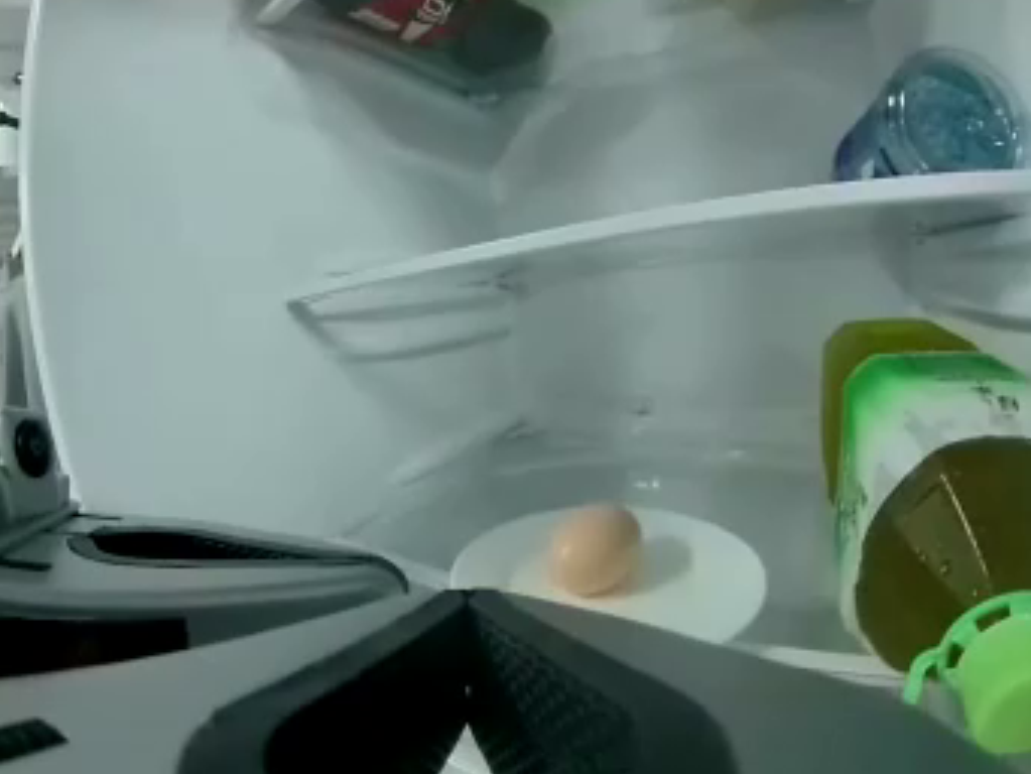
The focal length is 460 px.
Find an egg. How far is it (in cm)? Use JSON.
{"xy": [600, 542], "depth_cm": 19.9}
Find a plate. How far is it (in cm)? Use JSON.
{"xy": [699, 582], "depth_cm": 19.8}
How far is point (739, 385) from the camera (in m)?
0.384
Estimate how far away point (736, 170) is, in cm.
34.5
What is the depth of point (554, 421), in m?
0.494
